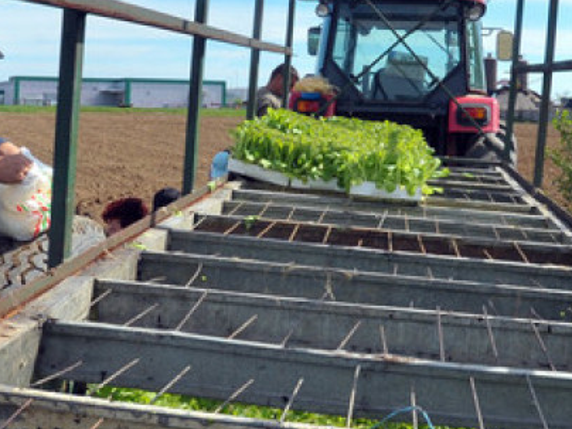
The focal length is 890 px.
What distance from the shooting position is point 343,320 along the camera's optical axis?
282 cm

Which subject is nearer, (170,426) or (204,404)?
(170,426)

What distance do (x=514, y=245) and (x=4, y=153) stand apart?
232 centimetres

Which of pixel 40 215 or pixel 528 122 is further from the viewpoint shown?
pixel 528 122

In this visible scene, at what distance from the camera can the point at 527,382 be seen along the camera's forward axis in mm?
2315

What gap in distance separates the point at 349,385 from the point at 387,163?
2.62 metres

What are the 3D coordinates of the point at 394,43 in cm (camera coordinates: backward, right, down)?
(-823, 102, -161)

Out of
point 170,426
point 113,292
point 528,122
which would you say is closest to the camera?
point 170,426

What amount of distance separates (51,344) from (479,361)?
4.31ft

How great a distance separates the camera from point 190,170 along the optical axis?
4.63 m

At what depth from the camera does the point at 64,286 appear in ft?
9.41

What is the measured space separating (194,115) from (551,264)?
188 centimetres

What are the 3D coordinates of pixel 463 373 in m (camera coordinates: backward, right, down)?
(-2.31, 0.46, 0.41)

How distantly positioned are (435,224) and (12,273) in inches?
81.7

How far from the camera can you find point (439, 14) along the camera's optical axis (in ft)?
26.6

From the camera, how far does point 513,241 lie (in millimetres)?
4074

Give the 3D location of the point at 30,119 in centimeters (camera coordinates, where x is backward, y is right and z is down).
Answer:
(-2886, -835, -311)

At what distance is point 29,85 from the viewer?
54.4 meters

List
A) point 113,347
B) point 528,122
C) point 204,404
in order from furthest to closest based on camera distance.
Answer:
point 528,122 > point 204,404 > point 113,347

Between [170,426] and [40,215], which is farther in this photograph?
[40,215]

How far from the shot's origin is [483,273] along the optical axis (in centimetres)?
352

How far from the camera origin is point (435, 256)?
11.5 feet

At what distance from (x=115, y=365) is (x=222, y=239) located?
1.24m
